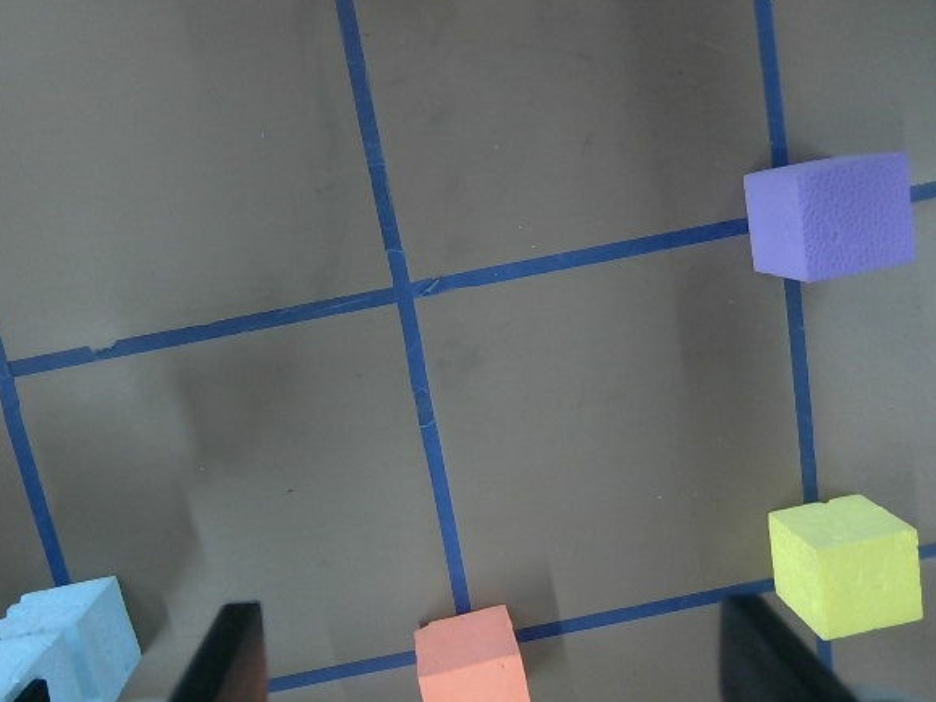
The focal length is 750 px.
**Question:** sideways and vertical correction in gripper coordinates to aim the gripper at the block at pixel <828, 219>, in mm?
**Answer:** right: 195 and up: 97

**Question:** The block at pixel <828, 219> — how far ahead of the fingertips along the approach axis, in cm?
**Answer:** 24.5

